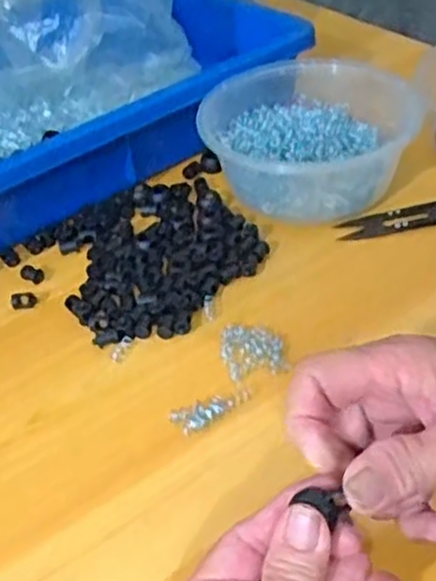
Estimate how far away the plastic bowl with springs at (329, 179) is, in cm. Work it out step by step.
Endpoints: (196, 126), (422, 126)
Physical size ≈ 15.2 cm
Apparent size = 422 − 196 = 226 px
Focal length ≈ 730 px
Depth = focal length × physical size ÷ apparent size = 730 × 15.2 ÷ 226 = 49.1 cm
